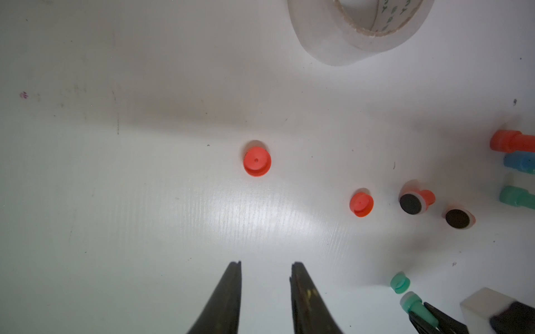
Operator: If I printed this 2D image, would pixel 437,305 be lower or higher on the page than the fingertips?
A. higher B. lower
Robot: B
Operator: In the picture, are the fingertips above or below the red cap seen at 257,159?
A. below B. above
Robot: A
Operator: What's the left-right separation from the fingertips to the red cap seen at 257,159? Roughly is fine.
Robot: 0.01 m left
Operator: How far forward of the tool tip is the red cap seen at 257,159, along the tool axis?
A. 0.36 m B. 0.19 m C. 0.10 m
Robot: C
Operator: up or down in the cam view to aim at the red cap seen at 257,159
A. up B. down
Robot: A
